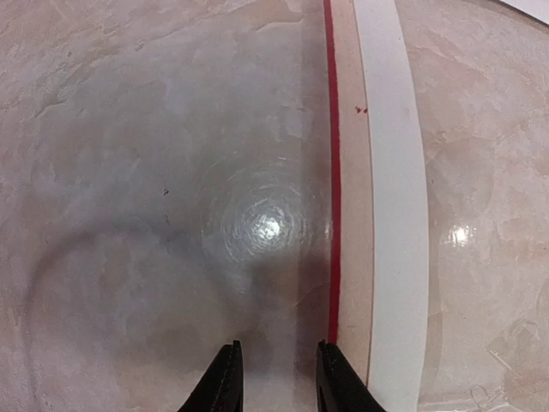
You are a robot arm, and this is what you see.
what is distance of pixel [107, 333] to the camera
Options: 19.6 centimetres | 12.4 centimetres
12.4 centimetres

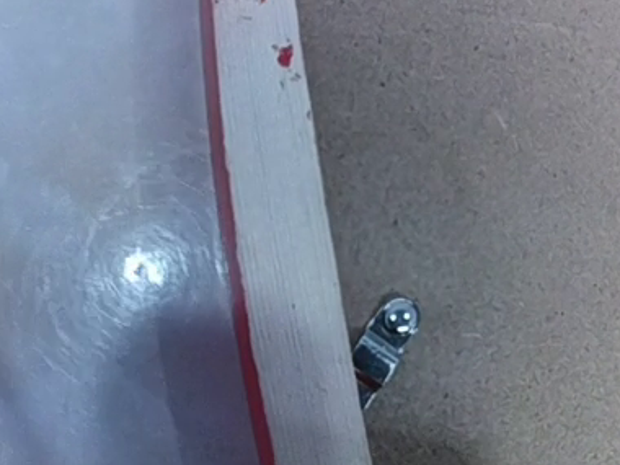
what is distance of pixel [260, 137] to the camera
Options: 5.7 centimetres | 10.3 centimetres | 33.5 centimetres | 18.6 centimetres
10.3 centimetres

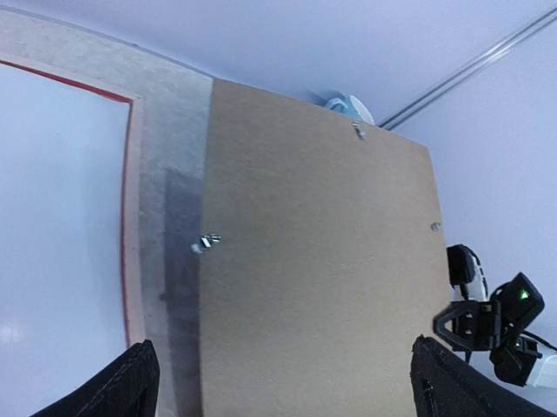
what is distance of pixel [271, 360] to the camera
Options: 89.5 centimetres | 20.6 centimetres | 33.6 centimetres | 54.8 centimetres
20.6 centimetres

